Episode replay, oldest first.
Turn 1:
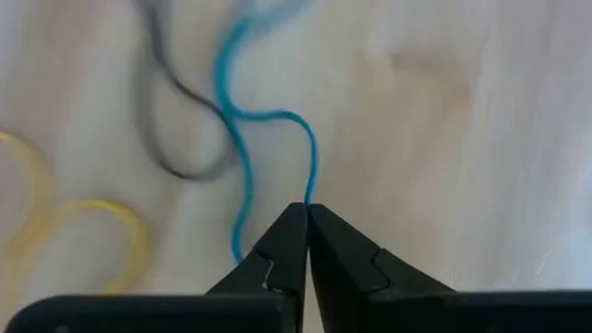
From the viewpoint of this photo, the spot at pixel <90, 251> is 5 inches away.
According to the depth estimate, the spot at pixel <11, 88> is 5 inches from the camera.
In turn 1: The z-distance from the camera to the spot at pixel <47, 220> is 4 inches.
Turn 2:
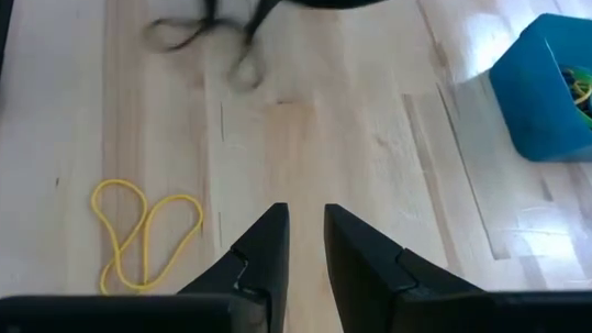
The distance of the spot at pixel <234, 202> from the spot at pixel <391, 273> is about 8 inches.
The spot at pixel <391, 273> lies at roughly 3 inches from the camera.
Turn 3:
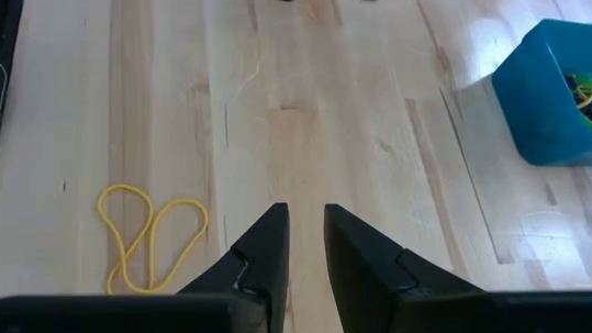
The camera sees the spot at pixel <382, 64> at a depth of 14 inches.
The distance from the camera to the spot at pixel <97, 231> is 9 inches.
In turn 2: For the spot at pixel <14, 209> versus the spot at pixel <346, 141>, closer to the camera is the spot at pixel <14, 209>.
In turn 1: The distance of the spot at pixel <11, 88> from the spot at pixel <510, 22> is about 7 inches.
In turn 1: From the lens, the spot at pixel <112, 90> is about 5 inches away.
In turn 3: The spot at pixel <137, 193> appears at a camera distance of 9 inches.
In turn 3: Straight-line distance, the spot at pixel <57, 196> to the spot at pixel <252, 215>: 5 inches.
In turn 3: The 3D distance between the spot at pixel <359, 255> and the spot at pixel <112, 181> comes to 8 inches.
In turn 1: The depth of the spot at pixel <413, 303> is 2 inches.
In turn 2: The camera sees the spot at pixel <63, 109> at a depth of 9 inches.
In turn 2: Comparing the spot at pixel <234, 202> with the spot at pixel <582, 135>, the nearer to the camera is the spot at pixel <234, 202>.
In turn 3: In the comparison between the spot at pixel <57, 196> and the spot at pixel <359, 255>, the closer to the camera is the spot at pixel <359, 255>.
